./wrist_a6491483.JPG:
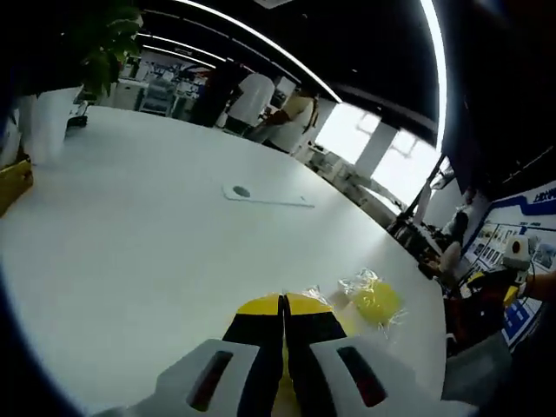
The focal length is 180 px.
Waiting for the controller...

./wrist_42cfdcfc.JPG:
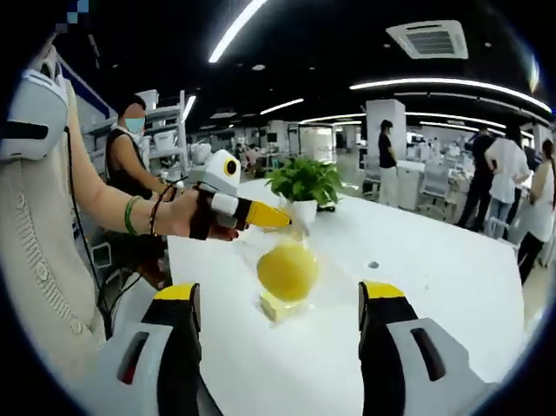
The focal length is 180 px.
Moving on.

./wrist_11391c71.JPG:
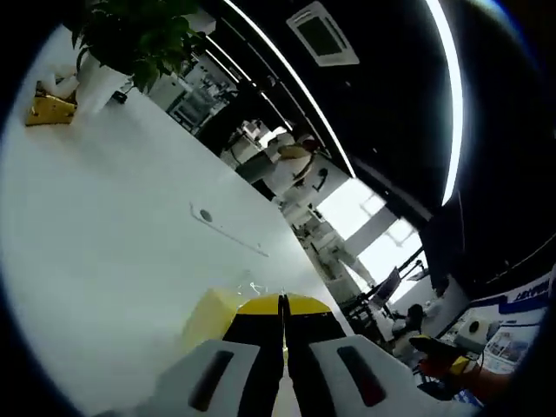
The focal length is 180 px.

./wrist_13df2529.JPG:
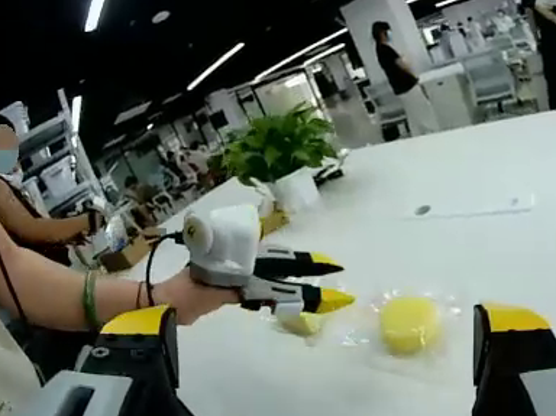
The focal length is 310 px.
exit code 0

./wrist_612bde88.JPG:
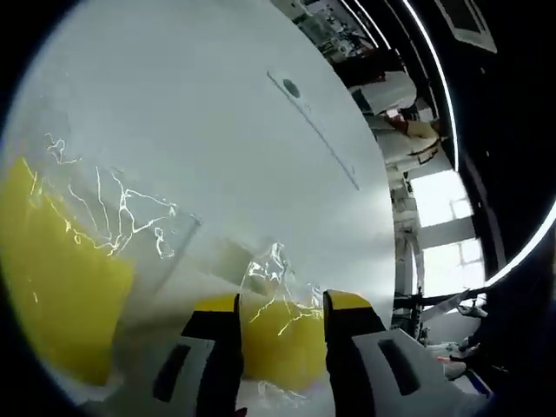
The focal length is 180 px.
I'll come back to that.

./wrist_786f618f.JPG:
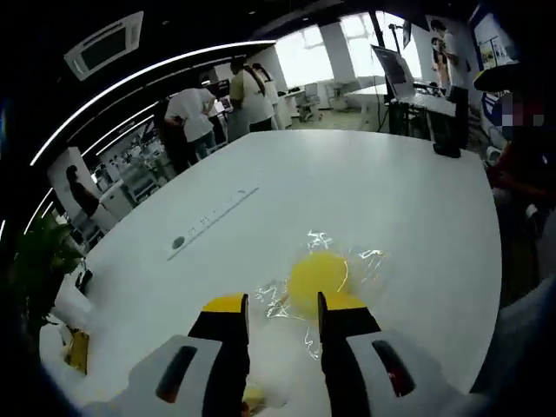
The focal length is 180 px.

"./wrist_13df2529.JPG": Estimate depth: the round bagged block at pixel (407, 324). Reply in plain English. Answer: Measured from the camera, the round bagged block at pixel (407, 324) is 0.342 meters away.
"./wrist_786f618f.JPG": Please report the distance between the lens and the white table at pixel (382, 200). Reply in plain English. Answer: The white table at pixel (382, 200) appears at a camera distance of 0.316 meters.
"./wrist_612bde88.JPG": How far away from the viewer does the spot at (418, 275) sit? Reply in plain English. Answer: The z-distance from the camera to the spot at (418, 275) is 3.186 meters.
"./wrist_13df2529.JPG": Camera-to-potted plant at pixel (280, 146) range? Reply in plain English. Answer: Along the camera's viewing axis, the potted plant at pixel (280, 146) is 0.904 meters out.
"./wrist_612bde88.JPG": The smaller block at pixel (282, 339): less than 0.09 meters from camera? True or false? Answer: False
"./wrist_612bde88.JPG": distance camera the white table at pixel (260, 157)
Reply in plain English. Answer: Looking through the camera, the white table at pixel (260, 157) is about 0.176 meters away.
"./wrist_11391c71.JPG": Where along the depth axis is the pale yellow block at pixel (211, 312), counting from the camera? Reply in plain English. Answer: The distance from the camera to the pale yellow block at pixel (211, 312) is 0.245 meters.
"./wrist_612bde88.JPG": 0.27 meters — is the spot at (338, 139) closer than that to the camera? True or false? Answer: False
